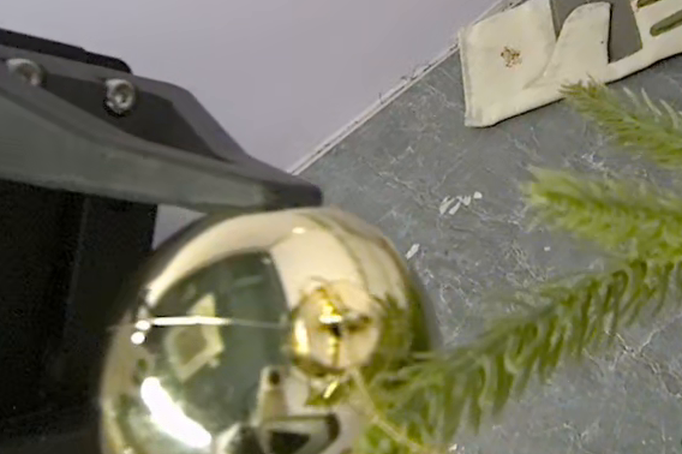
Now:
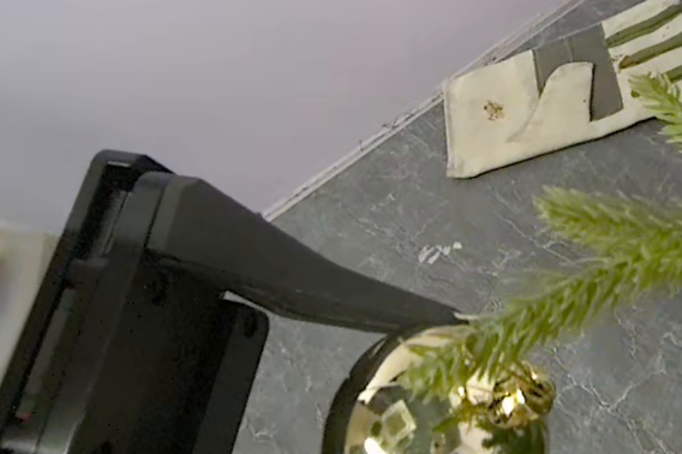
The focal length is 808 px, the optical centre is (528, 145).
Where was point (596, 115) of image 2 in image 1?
[614, 57]
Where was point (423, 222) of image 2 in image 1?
[443, 173]
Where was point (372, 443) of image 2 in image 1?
moved
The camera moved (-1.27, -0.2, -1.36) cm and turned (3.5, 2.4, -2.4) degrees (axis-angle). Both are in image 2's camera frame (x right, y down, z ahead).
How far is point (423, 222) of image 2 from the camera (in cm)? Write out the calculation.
Same point in image 1: (443, 173)
Lens distortion: small
Without the rotation = (443, 173) rotated by (-3.5, -2.4, 2.4) degrees = (406, 219)
Parallax in x = 406 - 423 = -17 px
Pixels from centre = 406 - 528 = -122 px
Depth = (focal length * move right - pixels from centre * move ahead) / parallax = (808 * (-1.27) - (-122) * (-1.36)) / (-17) = (-1026.16 - 165.92) / (-17) = -1192.08 / (-17) = 70.1 cm
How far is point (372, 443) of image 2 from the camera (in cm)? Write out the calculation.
Same point in image 1: it moved, so can't triangulate
Estimated depth: about 17.5 cm
